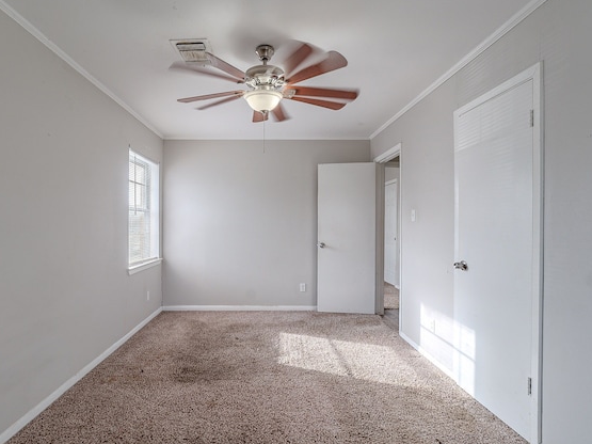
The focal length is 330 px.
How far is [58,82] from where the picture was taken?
7.40ft

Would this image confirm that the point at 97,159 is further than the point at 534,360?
Yes

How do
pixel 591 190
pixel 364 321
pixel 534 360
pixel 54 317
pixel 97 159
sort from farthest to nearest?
pixel 364 321 → pixel 97 159 → pixel 54 317 → pixel 534 360 → pixel 591 190

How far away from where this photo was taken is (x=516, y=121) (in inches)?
78.9

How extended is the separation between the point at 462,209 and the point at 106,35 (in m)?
2.72

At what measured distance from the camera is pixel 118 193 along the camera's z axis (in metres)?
3.24

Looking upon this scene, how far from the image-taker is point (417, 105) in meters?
3.26

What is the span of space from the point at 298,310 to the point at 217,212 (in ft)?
5.82

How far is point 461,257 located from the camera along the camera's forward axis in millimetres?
2538

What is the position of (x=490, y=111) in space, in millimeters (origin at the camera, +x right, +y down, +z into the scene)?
(1261, -721, 2238)

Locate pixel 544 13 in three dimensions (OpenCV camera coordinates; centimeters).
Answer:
(129, -109, 181)

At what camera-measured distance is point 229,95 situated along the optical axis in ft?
7.66

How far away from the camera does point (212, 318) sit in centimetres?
424

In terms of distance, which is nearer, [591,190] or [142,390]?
[591,190]

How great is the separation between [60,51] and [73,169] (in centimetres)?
81

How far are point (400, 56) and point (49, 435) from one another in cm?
331

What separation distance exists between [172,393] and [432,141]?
2.92 meters

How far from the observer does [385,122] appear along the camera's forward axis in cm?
404

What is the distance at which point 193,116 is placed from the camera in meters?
3.69

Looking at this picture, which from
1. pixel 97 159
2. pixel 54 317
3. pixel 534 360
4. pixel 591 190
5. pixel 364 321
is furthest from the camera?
pixel 364 321

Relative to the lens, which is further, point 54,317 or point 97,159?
point 97,159

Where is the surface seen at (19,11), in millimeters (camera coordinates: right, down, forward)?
(-1566, -1194, 1805)

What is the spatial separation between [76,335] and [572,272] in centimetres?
319
